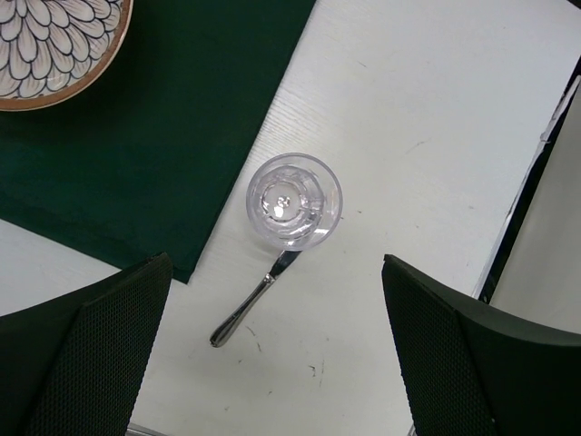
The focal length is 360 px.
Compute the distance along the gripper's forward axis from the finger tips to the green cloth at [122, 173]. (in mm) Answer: Approximately 181 millimetres.
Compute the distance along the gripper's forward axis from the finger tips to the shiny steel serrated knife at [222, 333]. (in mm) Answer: Approximately 70 millimetres.
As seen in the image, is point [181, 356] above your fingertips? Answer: No.
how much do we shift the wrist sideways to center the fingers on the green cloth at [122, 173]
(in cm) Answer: From here, 16.5 centimetres to the left.
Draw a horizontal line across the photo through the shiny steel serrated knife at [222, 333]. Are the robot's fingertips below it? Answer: No.
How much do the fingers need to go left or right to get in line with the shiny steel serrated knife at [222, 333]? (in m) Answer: My estimate is 0.068 metres to the left.
